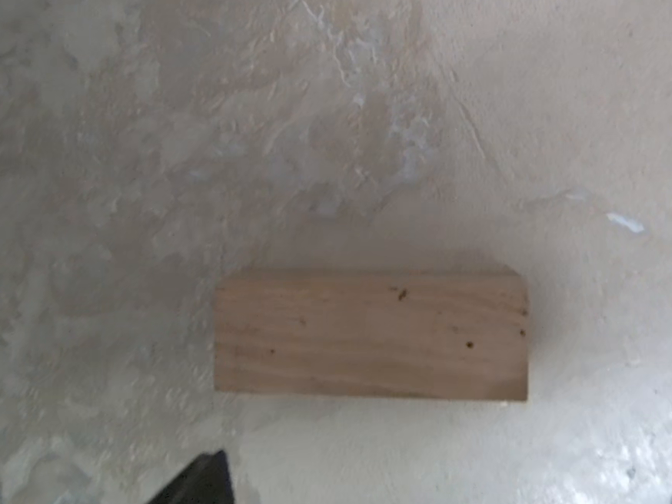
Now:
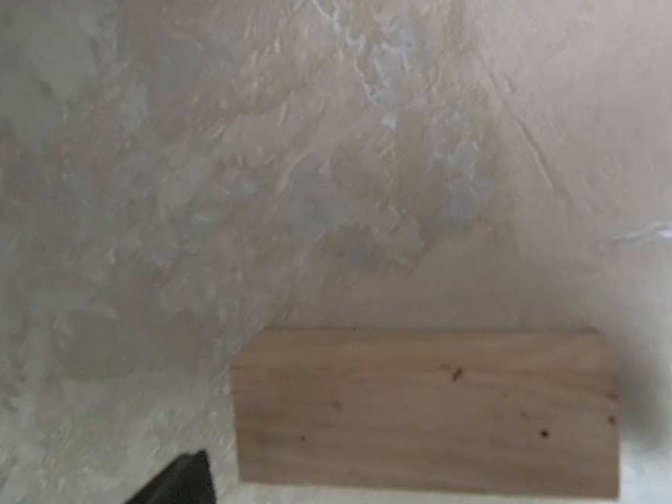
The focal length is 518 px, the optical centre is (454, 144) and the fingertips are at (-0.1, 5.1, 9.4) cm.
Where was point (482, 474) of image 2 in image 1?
[418, 379]
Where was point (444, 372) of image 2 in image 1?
[392, 293]
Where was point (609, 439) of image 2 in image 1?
[520, 349]
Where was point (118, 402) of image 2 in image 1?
[105, 337]
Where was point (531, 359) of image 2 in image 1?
[462, 285]
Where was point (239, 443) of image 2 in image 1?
[215, 365]
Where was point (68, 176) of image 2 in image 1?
[82, 135]
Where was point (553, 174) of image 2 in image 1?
[486, 146]
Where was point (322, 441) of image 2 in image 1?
[288, 352]
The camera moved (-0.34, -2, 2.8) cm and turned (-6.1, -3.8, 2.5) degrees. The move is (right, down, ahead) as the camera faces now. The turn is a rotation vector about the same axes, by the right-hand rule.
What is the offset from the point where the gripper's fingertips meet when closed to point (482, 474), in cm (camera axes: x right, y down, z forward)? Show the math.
Same point in image 1: (418, 379)
Lens distortion: small
Corrected for the turn = (418, 379) rotated by (6.1, 3.8, -2.5) degrees = (462, 316)
Shift in y = 316 - 474 = -158 px
Pixels from centre = 316 - 144 = 172 px
Depth = (focal length * move down - pixels from centre * move ahead) / shift = (518 * (-2) - 172 * 2.8) / (-158) = (-1036 - 481.6) / (-158) = -1517.6 / (-158) = 9.6 cm
Right of the camera: about 0.5 cm
Down from the camera: about 5.8 cm
Offset = (right, down, depth) - fingertips = (0.5, 5.8, 9.6) - (-0.1, 5.1, 9.4) = (0.6, 0.7, 0.2) cm
Would closing now pinch that exact spot? yes
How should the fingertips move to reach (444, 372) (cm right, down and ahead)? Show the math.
Same point in image 1: (392, 293)
Lens distortion: small
Corrected for the turn = (392, 293) rotated by (6.1, 3.8, -2.5) degrees = (433, 236)
Shift in y = 236 - 372 = -136 px
Pixels from centre = 236 - 144 = 92 px
Depth = (focal length * move down - pixels from centre * move ahead) / shift = (518 * (-2) - 92 * 2.8) / (-136) = (-1036 - 257.6) / (-136) = -1293.6 / (-136) = 9.5 cm
Right of the camera: about -0.2 cm
Down from the camera: about 4.0 cm
Offset = (right, down, depth) - fingertips = (-0.2, 4.0, 9.5) - (-0.1, 5.1, 9.4) = (-0.1, -1.1, 0.1) cm
Would closing now pinch that exact spot? maybe
